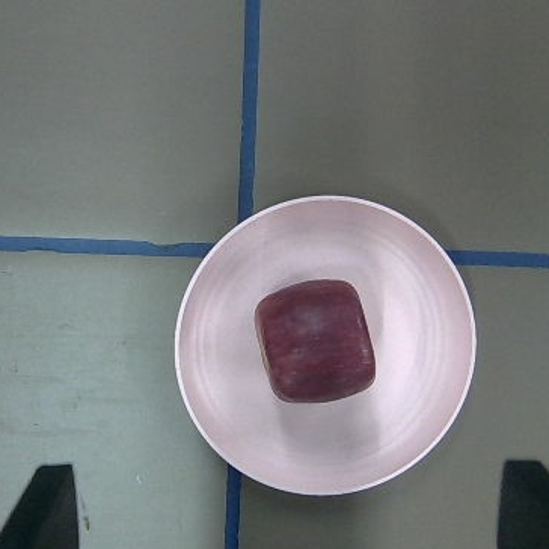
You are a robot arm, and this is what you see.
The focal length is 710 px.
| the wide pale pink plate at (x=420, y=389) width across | 7.6 inches |
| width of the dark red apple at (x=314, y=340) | 2.4 inches |
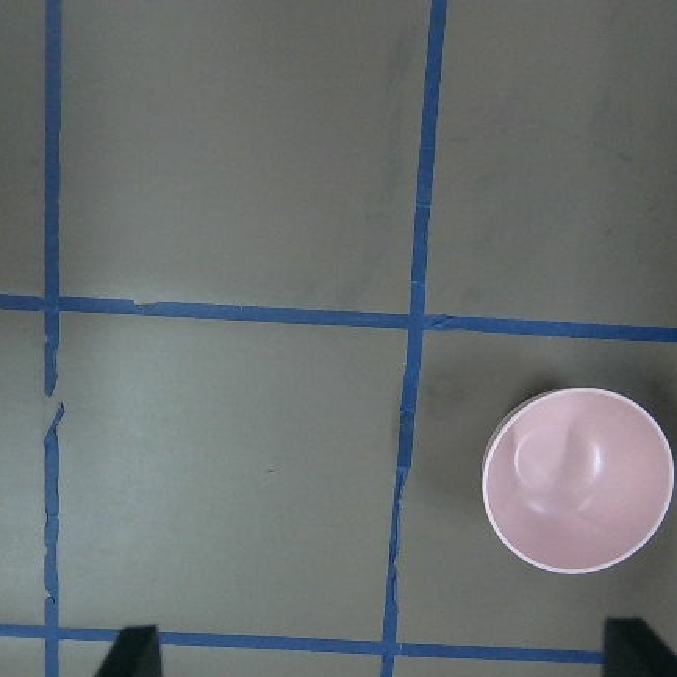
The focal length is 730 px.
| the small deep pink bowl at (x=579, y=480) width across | 4.6 inches |
